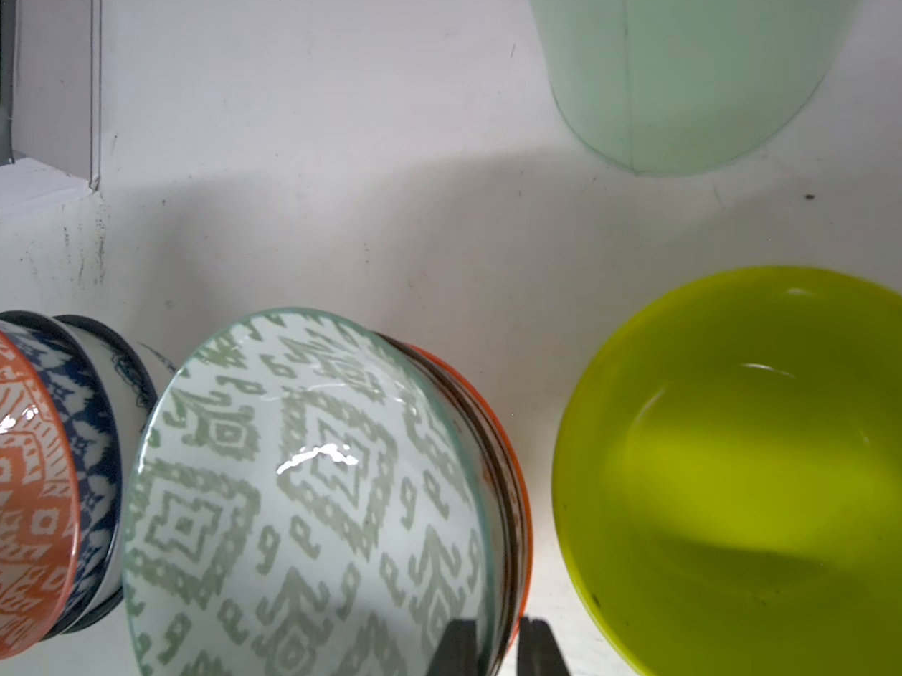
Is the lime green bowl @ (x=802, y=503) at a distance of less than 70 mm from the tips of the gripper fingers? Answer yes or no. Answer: No.
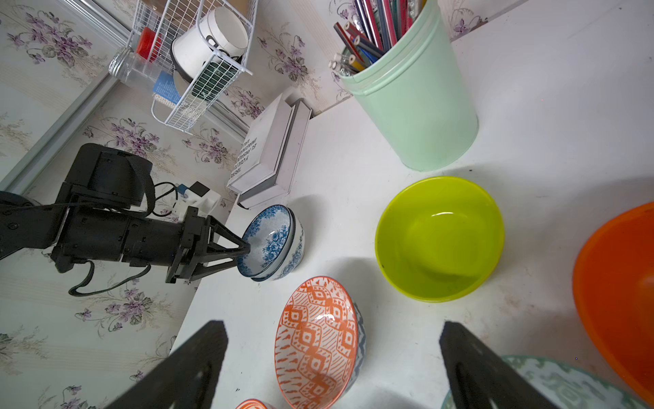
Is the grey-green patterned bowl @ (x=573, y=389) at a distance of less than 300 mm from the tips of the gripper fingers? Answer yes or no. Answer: Yes.
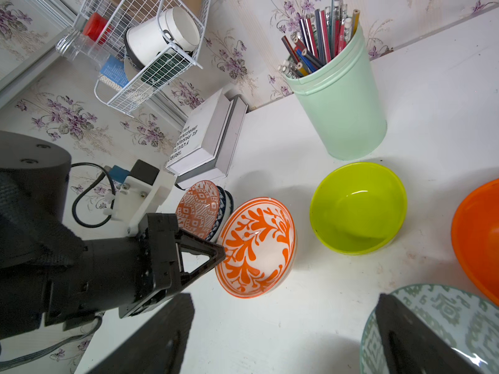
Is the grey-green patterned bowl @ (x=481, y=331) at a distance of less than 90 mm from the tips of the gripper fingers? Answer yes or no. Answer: No.
